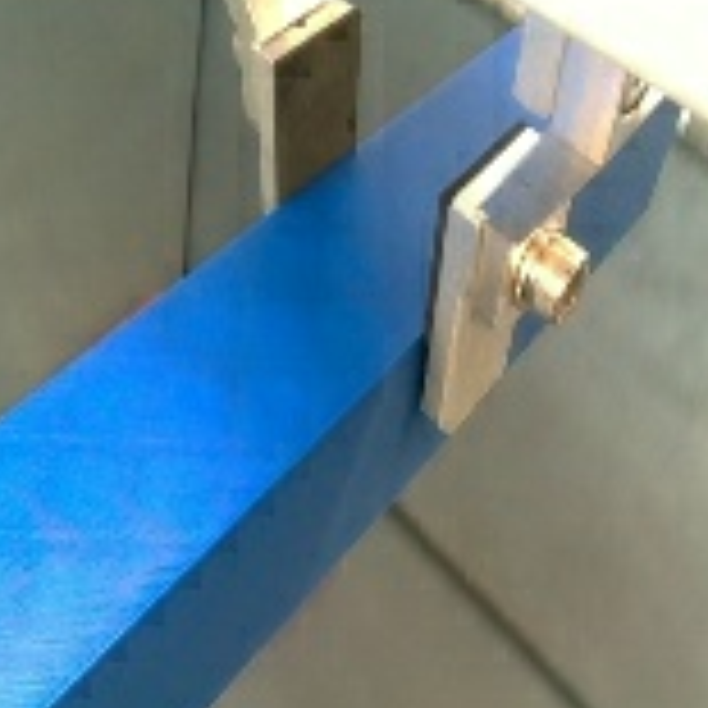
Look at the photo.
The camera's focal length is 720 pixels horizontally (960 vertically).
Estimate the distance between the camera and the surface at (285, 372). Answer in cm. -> ~14.0 cm
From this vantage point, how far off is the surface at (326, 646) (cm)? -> ~37.3 cm
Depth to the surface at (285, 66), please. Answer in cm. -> ~14.7 cm
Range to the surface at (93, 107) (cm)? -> ~44.6 cm
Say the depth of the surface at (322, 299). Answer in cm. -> ~15.0 cm
